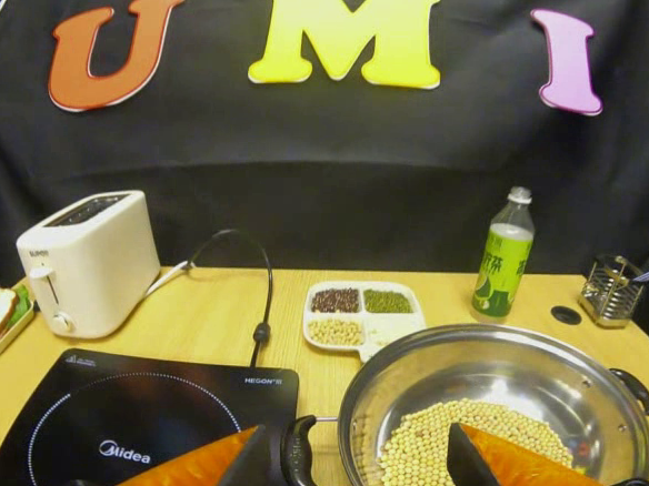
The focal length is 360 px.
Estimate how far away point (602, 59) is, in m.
0.494
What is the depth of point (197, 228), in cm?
61.6
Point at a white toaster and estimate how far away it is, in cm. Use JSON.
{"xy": [88, 249], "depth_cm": 31.0}
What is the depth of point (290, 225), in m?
0.649
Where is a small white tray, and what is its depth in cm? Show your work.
Location: (385, 326)
Endpoints: (303, 321), (425, 321)
Apparent size = 425 − 303 = 122 px
Physical size ≈ 15.2 cm
Depth = focal length × physical size ÷ apparent size = 360 × 15.2 ÷ 122 = 44.9 cm
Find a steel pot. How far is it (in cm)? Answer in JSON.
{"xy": [502, 365], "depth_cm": 31.6}
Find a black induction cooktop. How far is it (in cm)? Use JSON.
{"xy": [122, 412], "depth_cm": 22.1}
